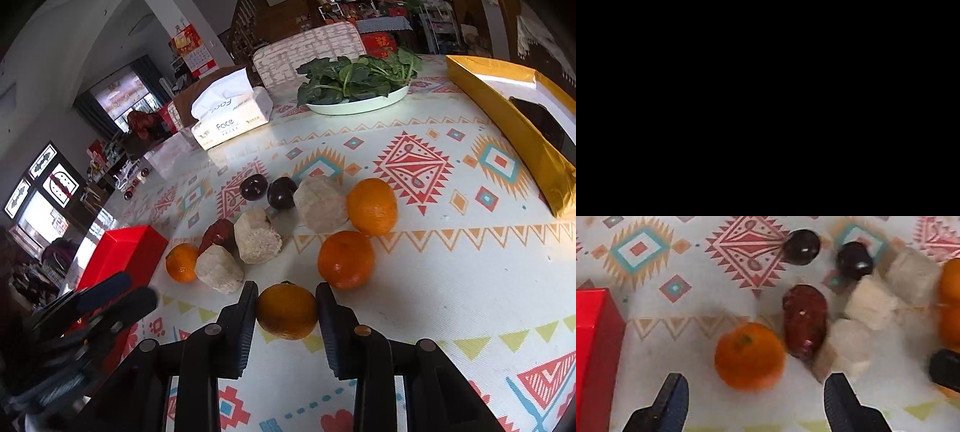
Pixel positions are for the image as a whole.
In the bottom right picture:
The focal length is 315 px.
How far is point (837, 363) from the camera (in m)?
0.149
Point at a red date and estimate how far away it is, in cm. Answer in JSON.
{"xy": [804, 319], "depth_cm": 16.9}
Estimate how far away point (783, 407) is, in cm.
16.2
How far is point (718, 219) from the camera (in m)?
0.267
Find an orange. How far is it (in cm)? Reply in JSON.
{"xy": [748, 355], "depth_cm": 15.0}
